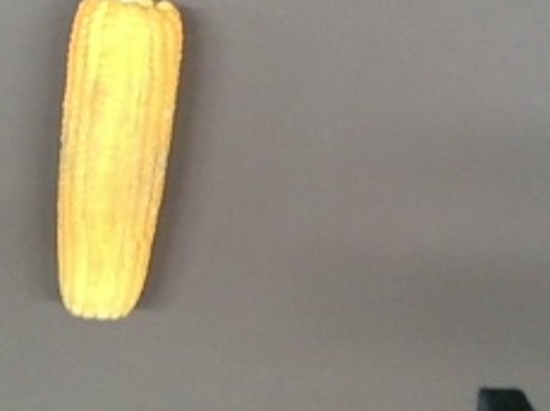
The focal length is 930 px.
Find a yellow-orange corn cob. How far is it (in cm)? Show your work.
Pixel: (127, 34)
Endpoints: (61, 148), (166, 161)
Size in the image = √((166 − 61)² + (161 − 148)²) = 106 px
True size ≈ 4.7 cm
Depth = focal length × true size ÷ size in the image = 930 × 4.7 ÷ 106 = 41.2 cm
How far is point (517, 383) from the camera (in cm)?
48.0
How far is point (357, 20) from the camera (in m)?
0.453
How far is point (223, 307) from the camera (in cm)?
47.1
